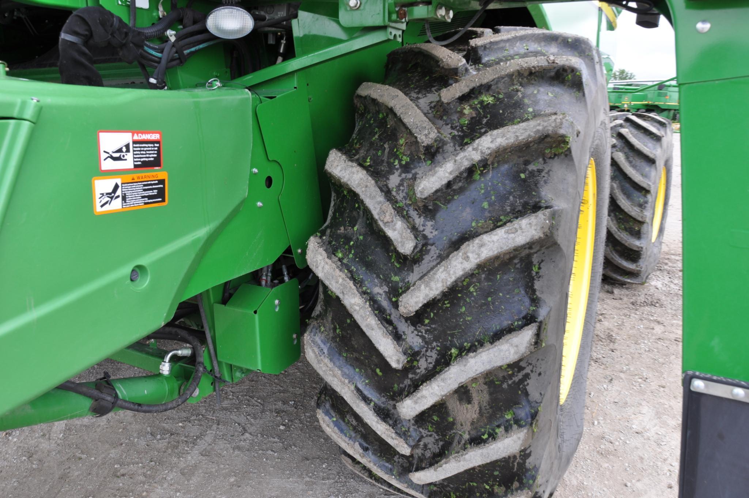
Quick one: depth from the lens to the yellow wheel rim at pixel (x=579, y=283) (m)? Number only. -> 2.91
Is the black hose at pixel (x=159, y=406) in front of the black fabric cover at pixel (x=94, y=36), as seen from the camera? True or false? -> False
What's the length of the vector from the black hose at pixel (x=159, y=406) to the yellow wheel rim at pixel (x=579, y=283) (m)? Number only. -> 1.51
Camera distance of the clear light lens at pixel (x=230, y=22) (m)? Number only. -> 2.18
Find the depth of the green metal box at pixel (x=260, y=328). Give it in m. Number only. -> 2.39
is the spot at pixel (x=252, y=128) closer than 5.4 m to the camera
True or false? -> True
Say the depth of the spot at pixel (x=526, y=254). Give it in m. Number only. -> 2.08
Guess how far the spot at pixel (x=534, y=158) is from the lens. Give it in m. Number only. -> 2.10
